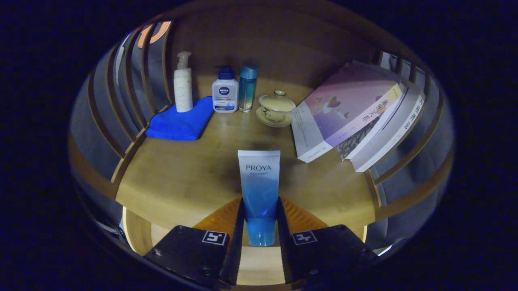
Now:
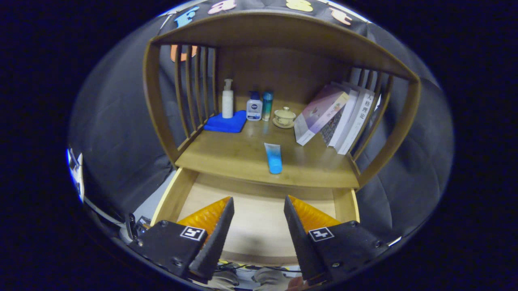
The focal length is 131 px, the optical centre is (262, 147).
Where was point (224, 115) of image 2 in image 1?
[178, 108]
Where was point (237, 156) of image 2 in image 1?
[191, 196]
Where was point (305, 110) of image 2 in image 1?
[312, 98]
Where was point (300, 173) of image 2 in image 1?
hidden
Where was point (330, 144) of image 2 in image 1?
[348, 156]
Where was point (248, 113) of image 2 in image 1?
[215, 101]
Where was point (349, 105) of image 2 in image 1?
[394, 105]
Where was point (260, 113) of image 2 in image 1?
[234, 101]
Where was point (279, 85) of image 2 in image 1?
[268, 56]
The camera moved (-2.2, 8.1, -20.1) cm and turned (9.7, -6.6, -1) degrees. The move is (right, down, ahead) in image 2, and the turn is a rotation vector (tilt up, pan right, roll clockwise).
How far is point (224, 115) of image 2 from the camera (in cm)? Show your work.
Same point in image 1: (178, 108)
Lens distortion: too large to triangulate
Depth ≈ 51.4 cm
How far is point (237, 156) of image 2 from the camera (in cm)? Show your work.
Same point in image 1: (191, 196)
Lens distortion: too large to triangulate
Depth ≈ 35.7 cm
